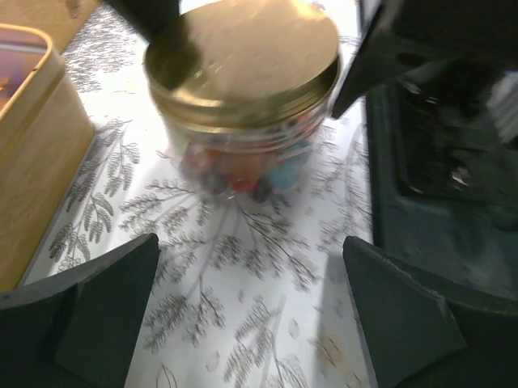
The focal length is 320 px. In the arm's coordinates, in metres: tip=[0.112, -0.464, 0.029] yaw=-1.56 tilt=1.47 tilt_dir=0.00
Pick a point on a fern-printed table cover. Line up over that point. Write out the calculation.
Fern-printed table cover: pixel (251, 310)
Where the gripper would land: (248, 245)
Offset right in the picture ~ 0.002 m
Offset up in the picture ~ -0.031 m
Picture right, in the arm's axes = (cos(yaw), sin(yaw)) = (cos(-1.56), sin(-1.56)) = (0.011, -1.000)
Picture up, in the arm's axes = (-sin(yaw), cos(yaw)) = (1.000, 0.011)
Move = offset right * picture right + offset up * picture up = 0.002 * (0.011, -1.000) + (-0.031) * (1.000, 0.011) = (-0.031, -0.002) m
Goal = tip + move = (0.112, -0.464) + (-0.031, -0.002) = (0.081, -0.466) m
Length of the move = sqrt((-0.031)**2 + (-0.002)**2) = 0.031 m
Lined up before moving (within 0.02 m)? 0.031 >= 0.02, so no
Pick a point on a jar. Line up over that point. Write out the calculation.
Jar: pixel (244, 109)
Where the gripper would land: (248, 245)
Offset right in the picture ~ -0.007 m
Offset up in the picture ~ 0.021 m
Picture right, in the arm's axes = (cos(yaw), sin(yaw)) = (cos(-1.56), sin(-1.56)) = (0.011, -1.000)
Picture up, in the arm's axes = (-sin(yaw), cos(yaw)) = (1.000, 0.011)
Move = offset right * picture right + offset up * picture up = -0.007 * (0.011, -1.000) + 0.021 * (1.000, 0.011) = (0.021, 0.007) m
Goal = tip + move = (0.112, -0.464) + (0.021, 0.007) = (0.133, -0.457) m
Length of the move = sqrt(0.021**2 + 0.007**2) = 0.022 m
Lined up before moving (within 0.02 m)? 0.022 >= 0.02, so no
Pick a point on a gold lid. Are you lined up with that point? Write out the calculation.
Gold lid: pixel (236, 64)
Where the gripper would land: (248, 245)
Offset right in the picture ~ -0.010 m
Offset up in the picture ~ 0.043 m
Picture right, in the arm's axes = (cos(yaw), sin(yaw)) = (cos(-1.56), sin(-1.56)) = (0.011, -1.000)
Picture up, in the arm's axes = (-sin(yaw), cos(yaw)) = (1.000, 0.011)
Move = offset right * picture right + offset up * picture up = -0.010 * (0.011, -1.000) + 0.043 * (1.000, 0.011) = (0.043, 0.010) m
Goal = tip + move = (0.112, -0.464) + (0.043, 0.010) = (0.155, -0.454) m
Length of the move = sqrt(0.043**2 + 0.010**2) = 0.044 m
Lined up (within 0.02 m)? 0.044 >= 0.02, so no
